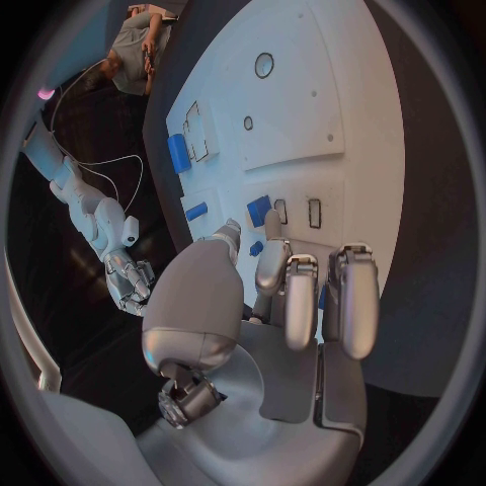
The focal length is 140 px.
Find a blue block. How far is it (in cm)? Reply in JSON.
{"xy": [258, 208], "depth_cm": 14.3}
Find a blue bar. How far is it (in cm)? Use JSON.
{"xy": [199, 210], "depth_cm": 22.7}
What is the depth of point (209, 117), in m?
0.160
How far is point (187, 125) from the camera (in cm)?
18.4
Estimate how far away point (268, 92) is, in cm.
9.9
